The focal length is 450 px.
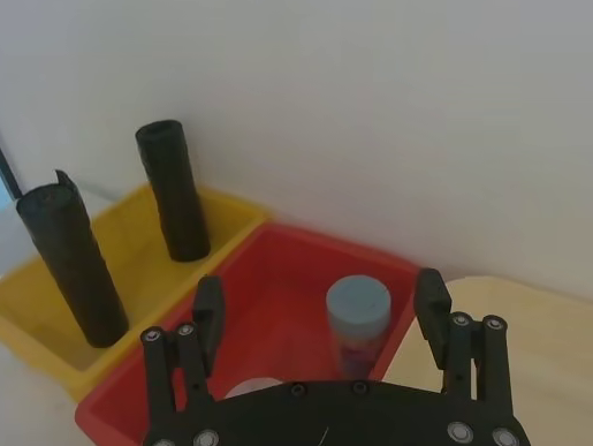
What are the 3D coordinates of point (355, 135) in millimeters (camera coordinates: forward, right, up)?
(379, 49, 74)

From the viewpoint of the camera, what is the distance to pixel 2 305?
420mm

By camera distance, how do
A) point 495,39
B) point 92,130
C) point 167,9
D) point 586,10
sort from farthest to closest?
point 92,130 > point 167,9 > point 495,39 > point 586,10

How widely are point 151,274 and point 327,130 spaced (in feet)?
0.862

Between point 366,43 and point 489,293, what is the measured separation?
0.716ft

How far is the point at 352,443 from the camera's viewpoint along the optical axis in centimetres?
10.4

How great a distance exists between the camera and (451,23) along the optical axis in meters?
0.282

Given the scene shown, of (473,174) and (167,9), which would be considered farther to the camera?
(167,9)

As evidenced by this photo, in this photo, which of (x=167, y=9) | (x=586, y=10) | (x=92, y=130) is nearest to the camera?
(x=586, y=10)

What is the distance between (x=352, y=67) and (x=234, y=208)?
21.4cm

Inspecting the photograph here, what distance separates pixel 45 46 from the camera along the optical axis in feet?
1.795

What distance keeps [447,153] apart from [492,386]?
23.9cm

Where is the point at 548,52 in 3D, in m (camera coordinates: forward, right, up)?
(0.259, 0.149, 0.101)

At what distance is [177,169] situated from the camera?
1.478 feet

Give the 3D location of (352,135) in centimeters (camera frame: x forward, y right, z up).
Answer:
(38.0, 4.8, 7.4)

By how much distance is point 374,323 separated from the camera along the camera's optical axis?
33.2 cm

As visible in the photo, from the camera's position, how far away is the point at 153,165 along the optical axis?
444 mm

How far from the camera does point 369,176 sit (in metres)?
0.395

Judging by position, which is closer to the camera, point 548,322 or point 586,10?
point 586,10

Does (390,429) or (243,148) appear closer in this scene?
(390,429)

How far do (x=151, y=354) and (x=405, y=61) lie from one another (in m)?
0.263

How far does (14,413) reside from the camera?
39.3 centimetres

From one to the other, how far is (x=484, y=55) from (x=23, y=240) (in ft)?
1.845
